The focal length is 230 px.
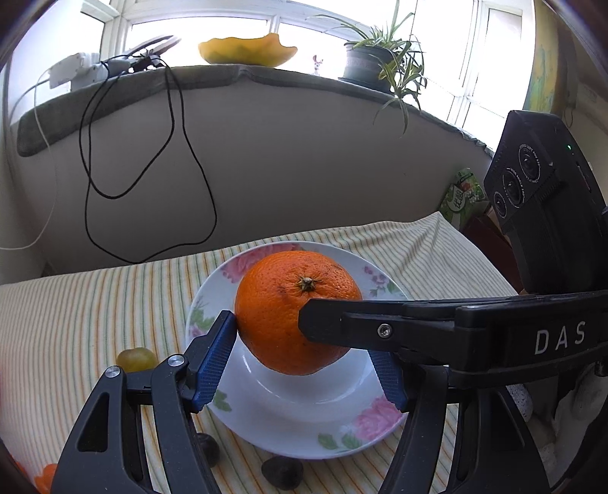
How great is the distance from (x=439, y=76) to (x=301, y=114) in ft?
5.432

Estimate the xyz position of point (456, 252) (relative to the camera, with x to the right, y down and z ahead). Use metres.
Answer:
(0.249, -0.001, 0.311)

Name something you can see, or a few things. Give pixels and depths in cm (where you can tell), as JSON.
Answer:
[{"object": "plate", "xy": [342, 437], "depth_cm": 10.4}, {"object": "striped counter", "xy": [95, 304]}, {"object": "green fruit", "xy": [137, 359], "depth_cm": 11.3}, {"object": "orange", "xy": [295, 315], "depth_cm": 10.0}]

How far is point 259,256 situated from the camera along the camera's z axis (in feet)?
0.656

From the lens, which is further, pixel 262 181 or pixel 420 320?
pixel 262 181

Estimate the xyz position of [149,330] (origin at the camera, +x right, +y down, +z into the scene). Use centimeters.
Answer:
(-12.2, 6.3, 15.4)

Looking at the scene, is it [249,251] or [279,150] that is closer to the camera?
[249,251]

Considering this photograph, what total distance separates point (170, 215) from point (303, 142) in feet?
0.908

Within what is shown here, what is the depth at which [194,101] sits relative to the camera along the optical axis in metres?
0.269

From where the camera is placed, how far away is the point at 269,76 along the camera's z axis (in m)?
0.287

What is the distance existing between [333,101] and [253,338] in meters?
0.413

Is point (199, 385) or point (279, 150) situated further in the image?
point (279, 150)

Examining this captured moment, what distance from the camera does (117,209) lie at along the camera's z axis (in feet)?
1.032

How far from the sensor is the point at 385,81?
37.8 cm

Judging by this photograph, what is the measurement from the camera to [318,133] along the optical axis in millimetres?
395

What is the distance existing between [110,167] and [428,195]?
0.835 m

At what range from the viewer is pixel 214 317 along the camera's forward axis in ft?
0.505

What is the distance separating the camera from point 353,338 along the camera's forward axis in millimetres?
78
